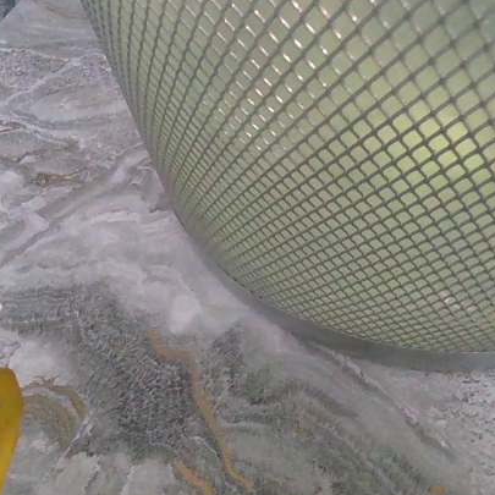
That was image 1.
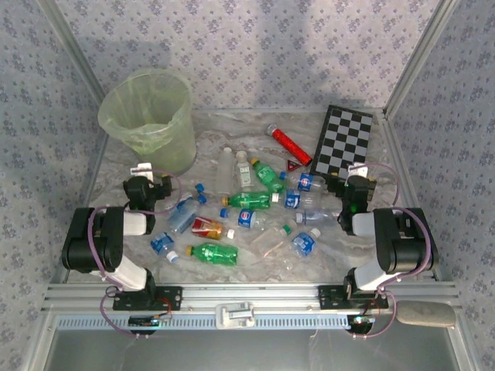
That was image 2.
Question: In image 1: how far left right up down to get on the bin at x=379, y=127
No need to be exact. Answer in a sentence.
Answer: Move 1 in to the right and 2 in up.

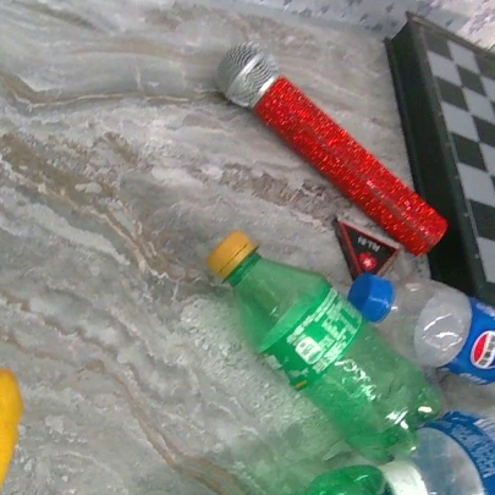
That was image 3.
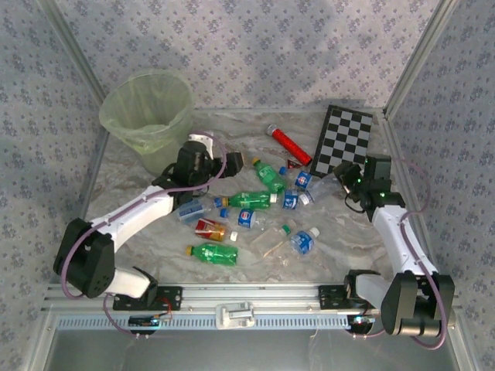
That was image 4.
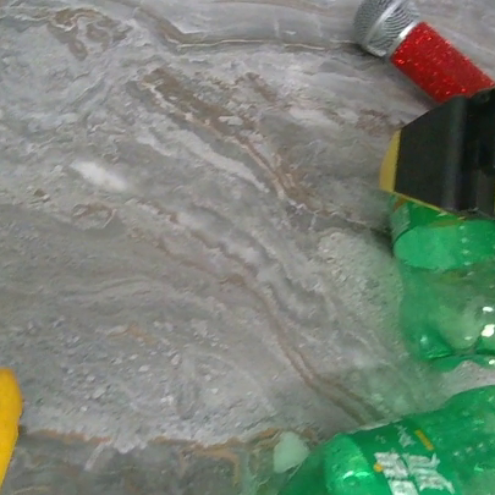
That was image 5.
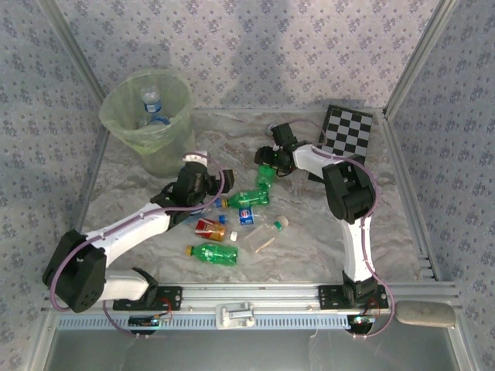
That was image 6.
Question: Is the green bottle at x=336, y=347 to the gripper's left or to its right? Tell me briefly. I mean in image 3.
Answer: Easy: right.

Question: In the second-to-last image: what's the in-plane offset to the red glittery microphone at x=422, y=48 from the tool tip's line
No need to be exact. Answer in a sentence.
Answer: Jog 5 in to the right and 1 in up.

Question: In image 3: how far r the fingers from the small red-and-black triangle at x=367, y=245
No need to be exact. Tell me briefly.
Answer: Around 12 in, I'd say.

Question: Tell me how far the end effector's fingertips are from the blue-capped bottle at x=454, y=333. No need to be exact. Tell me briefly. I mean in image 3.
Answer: About 10 in.

